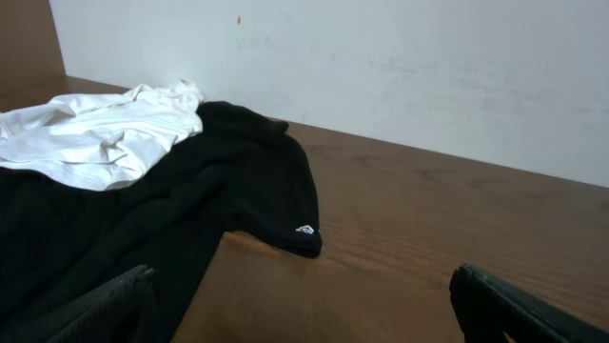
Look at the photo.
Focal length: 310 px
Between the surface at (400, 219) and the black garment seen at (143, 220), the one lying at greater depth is the surface at (400, 219).
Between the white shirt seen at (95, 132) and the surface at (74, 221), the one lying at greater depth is the white shirt seen at (95, 132).
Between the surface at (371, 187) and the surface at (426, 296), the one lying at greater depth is the surface at (371, 187).
